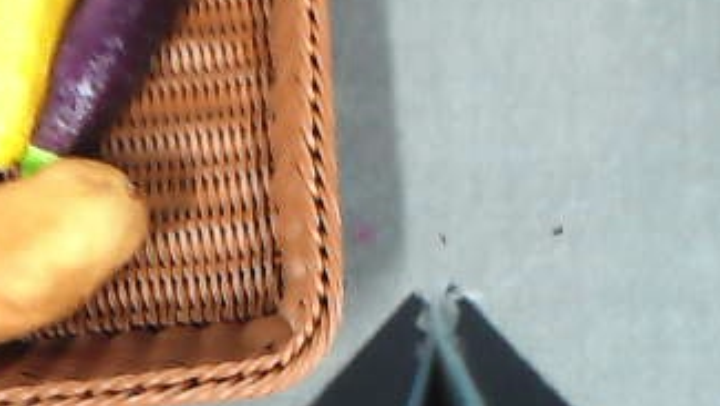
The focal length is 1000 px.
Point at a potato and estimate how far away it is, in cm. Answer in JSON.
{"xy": [34, 247], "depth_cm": 38.4}
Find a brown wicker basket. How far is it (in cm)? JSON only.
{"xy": [224, 309], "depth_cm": 44.0}
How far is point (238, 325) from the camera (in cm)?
43.1
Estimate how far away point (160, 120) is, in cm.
46.4
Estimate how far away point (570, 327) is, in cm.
44.4
